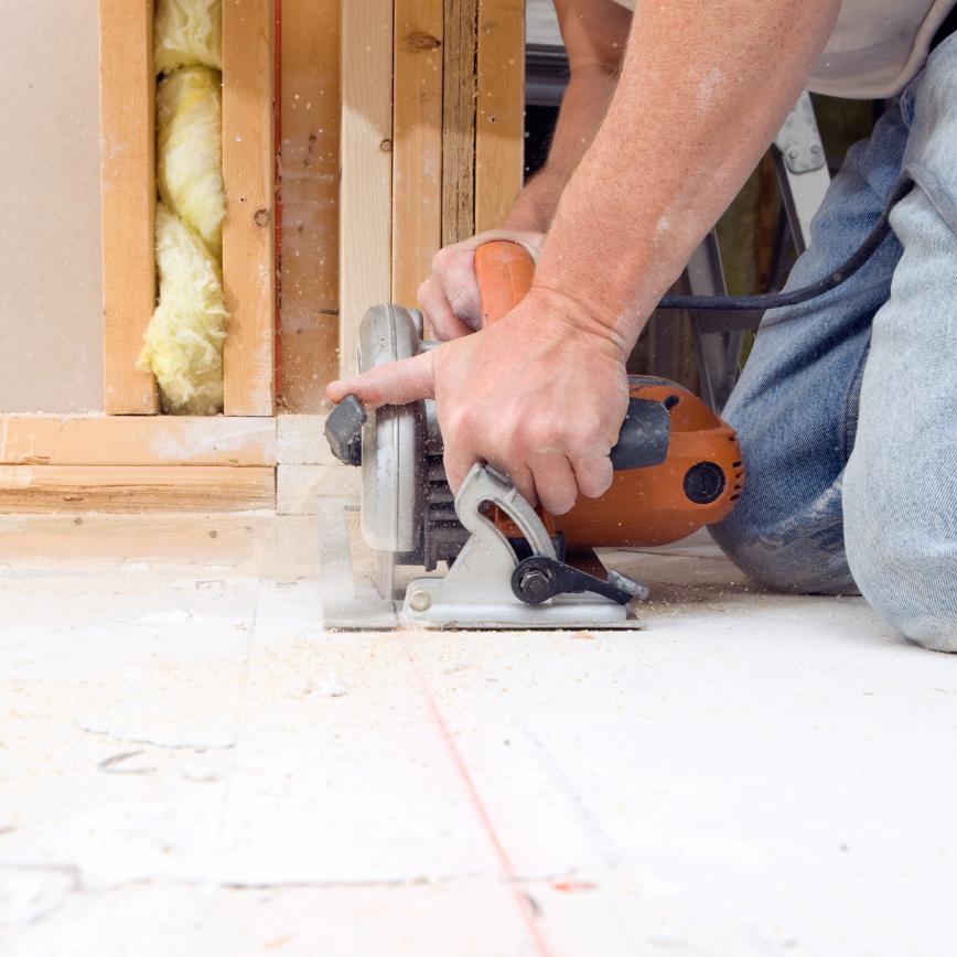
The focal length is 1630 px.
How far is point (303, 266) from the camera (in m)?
1.24
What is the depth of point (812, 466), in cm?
105.7
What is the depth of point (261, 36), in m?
1.16
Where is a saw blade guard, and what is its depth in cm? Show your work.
Position in the image: (393, 438)
Opposite edges: (390, 305), (394, 550)
Apparent size = √((394 - 390)² + (550 - 305)²) = 245 px
True size ≈ 13.5 cm
Depth = focal length × true size / apparent size = 1630 × 13.5 / 245 = 89.8 cm
